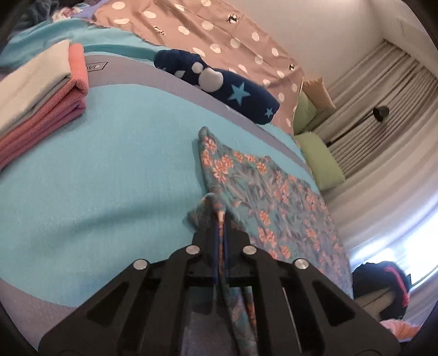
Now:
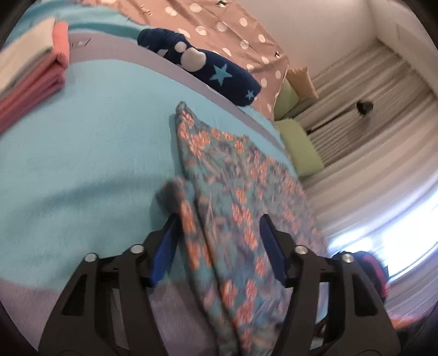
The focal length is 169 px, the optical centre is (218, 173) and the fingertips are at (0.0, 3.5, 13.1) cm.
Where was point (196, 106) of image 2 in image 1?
[217, 130]
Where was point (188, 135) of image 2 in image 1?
[212, 162]
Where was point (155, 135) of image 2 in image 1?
[179, 161]
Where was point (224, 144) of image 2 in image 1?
[247, 167]
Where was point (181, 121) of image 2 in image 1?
[204, 148]
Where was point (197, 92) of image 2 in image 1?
[217, 114]
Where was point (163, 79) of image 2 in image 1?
[183, 103]
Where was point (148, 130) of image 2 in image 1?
[173, 156]
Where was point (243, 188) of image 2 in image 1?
[266, 210]
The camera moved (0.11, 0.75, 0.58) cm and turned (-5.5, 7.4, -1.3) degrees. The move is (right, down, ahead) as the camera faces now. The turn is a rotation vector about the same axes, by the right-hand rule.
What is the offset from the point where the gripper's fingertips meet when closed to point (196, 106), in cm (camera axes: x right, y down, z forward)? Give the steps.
Match in image 1: (217, 130)
Lens distortion: small
With the camera's turn undone = (217, 130) rotated by (5.5, -7.4, 1.3) degrees = (196, 111)
Disparity in y = 111 - 106 = 5 px, too small to triangulate
Depth ~ 22.1 cm
Right of the camera ~ -3.1 cm
Down from the camera ~ -9.4 cm
Offset = (right, down, depth) - fingertips = (-3.1, -9.4, 22.1) - (0.0, 3.5, 13.1) = (-3.1, -12.9, 9.0) cm
Would the fingertips close on that exact spot? no
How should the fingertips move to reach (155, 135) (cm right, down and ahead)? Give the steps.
Match in image 1: (179, 161)
Lens distortion: small
With the camera's turn undone = (179, 161) rotated by (5.5, -7.4, 1.3) degrees = (155, 143)
Disparity in y = 143 - 135 = 8 px, too small to triangulate
Depth ~ 13.9 cm
Right of the camera ~ -5.6 cm
Down from the camera ~ -3.3 cm
Offset = (right, down, depth) - fingertips = (-5.6, -3.3, 13.9) - (0.0, 3.5, 13.1) = (-5.6, -6.8, 0.8) cm
Would the fingertips close on that exact spot? no
